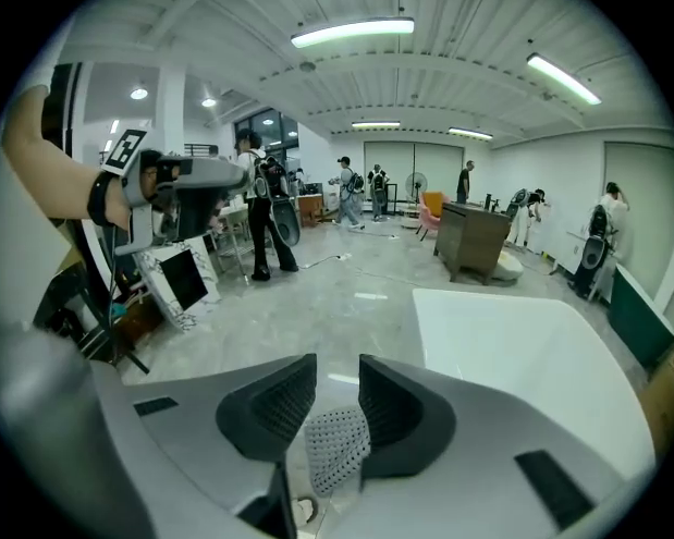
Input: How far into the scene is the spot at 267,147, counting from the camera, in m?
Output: 5.24 m.
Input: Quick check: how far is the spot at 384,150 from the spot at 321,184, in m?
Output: 2.37 m.
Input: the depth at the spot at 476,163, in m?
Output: 3.83 m.
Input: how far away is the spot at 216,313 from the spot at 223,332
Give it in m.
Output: 0.30 m.
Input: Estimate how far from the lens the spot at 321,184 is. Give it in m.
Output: 5.24 m.
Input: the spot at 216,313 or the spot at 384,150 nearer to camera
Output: The spot at 216,313.
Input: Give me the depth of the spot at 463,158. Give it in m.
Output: 3.93 m.
